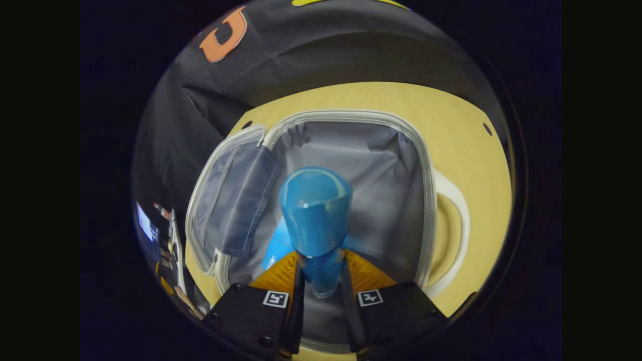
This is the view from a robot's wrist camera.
Which is nearer in depth, the point at (359, 290) or the point at (352, 173)?
=> Looks like the point at (359, 290).
How far is the point at (359, 290) to the point at (350, 291)?
=> Looks like 0.6 cm.
Please compute the straight-line distance between the point at (348, 278) and the point at (381, 278).
=> Around 2.3 cm, point to point.
How far back from the lens is the point at (301, 287)?
=> The camera is 9.2 cm from the point at (301, 287).
i need the depth for the point at (381, 278)
=> Roughly 9.2 cm from the viewpoint.
How far is the point at (348, 278) from where the picture was taken?
=> The camera is 9.7 cm from the point at (348, 278).
Give me the range from the camera to the point at (264, 282).
=> Looks like 8.9 cm.
what is distance between the point at (264, 282) and the point at (352, 173)
=> Approximately 21.1 cm.
